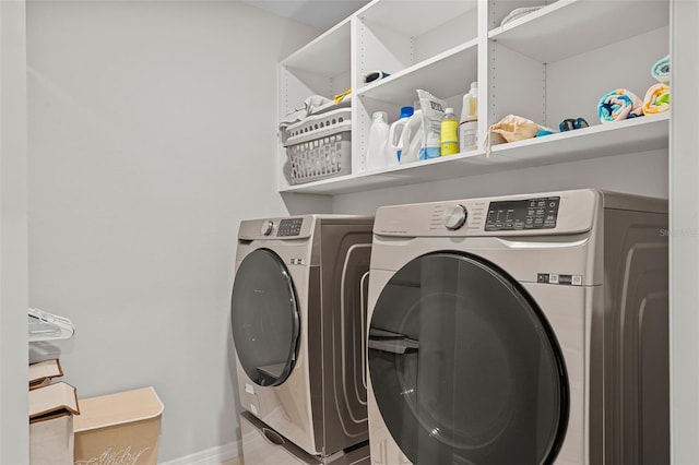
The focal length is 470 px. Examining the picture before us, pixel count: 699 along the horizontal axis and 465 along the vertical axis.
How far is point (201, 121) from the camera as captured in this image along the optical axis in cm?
239

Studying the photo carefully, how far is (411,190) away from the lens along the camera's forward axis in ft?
7.69

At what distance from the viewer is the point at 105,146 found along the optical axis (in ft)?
7.00

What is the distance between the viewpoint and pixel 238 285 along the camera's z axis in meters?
2.19

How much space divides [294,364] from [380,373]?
473 millimetres

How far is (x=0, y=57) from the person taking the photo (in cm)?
29

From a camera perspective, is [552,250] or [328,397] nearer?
[552,250]

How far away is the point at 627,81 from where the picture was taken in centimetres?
159

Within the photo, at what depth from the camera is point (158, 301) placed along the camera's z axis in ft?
7.43

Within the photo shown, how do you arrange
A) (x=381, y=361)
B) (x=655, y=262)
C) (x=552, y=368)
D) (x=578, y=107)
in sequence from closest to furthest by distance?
(x=552, y=368)
(x=655, y=262)
(x=381, y=361)
(x=578, y=107)

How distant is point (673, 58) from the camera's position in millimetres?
500

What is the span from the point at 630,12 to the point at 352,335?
1.42 meters

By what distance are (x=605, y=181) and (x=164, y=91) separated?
1979mm

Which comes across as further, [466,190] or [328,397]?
[466,190]

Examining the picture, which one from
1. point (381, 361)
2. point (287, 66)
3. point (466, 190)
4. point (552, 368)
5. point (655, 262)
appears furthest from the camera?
point (287, 66)

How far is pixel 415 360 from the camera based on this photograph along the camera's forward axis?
1.31 m

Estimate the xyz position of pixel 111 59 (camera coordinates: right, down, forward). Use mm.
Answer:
(-1085, -791, 2145)

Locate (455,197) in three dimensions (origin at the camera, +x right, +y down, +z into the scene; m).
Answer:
(0.48, -0.16, 2.13)

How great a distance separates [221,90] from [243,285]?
1.05m

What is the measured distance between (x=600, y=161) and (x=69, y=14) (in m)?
2.25

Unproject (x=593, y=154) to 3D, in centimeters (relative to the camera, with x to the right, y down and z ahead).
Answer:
(84, -27, 162)

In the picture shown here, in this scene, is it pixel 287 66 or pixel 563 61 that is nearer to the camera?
pixel 563 61

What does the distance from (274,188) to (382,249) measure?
134cm
